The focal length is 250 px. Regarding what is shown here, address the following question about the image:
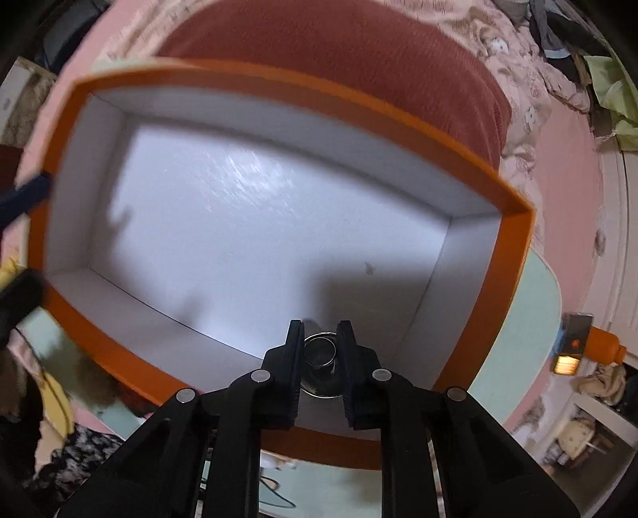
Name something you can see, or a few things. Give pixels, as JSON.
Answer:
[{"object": "metal ring", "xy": [319, 352]}]

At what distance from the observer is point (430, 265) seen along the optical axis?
132 mm

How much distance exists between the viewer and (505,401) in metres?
0.146

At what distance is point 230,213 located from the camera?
0.130m

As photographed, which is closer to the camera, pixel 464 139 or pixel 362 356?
pixel 362 356

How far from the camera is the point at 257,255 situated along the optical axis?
0.133 metres

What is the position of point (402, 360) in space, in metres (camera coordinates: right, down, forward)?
(0.049, 0.055, 0.134)

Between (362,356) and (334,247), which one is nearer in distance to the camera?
(362,356)

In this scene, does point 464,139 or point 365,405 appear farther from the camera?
point 464,139

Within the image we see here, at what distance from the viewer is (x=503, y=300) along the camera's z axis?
0.259ft

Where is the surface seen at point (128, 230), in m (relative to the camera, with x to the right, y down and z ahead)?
(-0.131, -0.026, 0.132)

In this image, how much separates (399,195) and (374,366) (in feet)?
0.289

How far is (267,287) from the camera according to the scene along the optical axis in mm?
135

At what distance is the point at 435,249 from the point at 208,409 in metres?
0.133

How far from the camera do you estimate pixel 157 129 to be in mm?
119

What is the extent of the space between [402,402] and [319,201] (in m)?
0.102

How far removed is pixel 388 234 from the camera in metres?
0.128

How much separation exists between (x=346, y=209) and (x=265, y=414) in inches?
4.05
